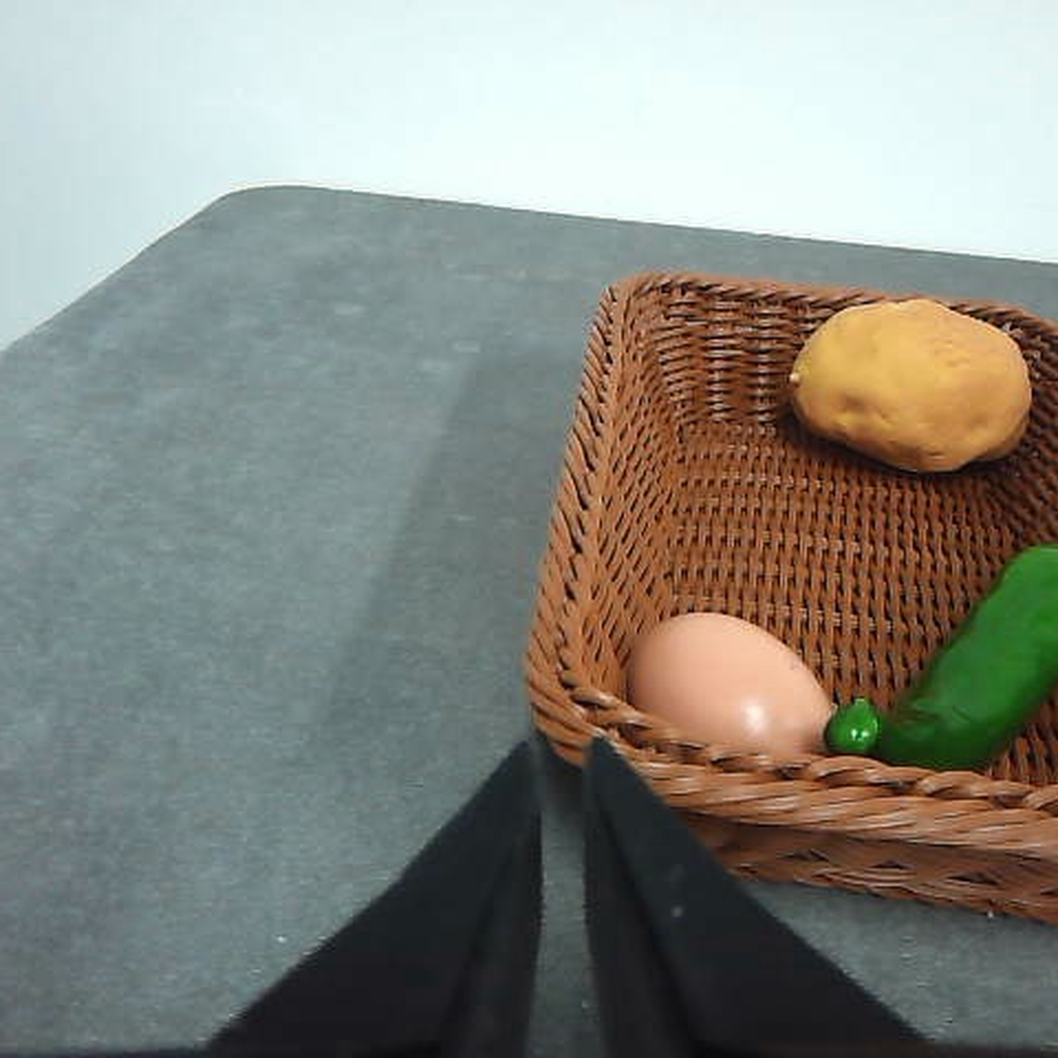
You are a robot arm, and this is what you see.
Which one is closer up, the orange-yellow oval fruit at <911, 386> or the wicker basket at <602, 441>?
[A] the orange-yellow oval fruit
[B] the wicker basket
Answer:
B
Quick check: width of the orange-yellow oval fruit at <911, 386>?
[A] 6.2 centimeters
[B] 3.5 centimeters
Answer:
A
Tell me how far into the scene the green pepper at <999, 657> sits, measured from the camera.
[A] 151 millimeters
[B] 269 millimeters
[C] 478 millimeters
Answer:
B
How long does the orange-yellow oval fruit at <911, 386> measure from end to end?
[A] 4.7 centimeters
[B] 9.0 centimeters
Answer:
B
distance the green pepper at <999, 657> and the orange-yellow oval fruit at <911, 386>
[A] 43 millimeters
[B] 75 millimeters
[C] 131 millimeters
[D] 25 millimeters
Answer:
C
